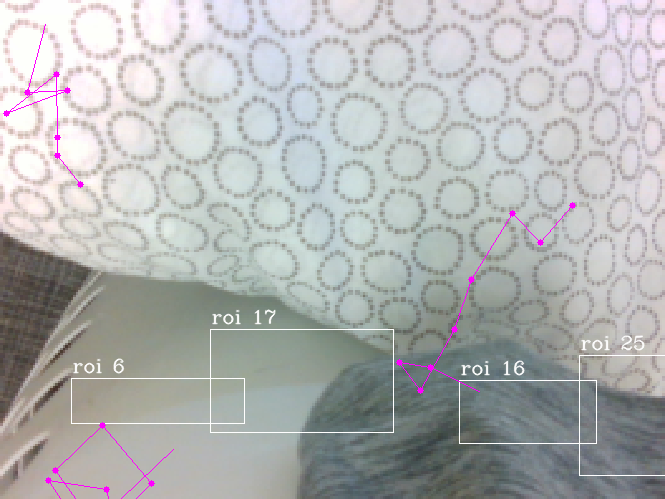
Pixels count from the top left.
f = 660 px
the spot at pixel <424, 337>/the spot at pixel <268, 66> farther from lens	spot at pixel <424, 337>
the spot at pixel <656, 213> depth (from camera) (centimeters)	20.8
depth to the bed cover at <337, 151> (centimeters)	17.3
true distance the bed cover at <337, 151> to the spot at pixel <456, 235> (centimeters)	4.2
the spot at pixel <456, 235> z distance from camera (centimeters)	18.6
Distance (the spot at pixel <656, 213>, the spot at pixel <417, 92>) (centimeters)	9.1
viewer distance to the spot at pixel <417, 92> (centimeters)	17.1
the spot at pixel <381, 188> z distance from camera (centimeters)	17.8
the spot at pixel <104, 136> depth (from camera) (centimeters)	16.1
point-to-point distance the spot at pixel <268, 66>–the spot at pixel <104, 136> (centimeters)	4.3
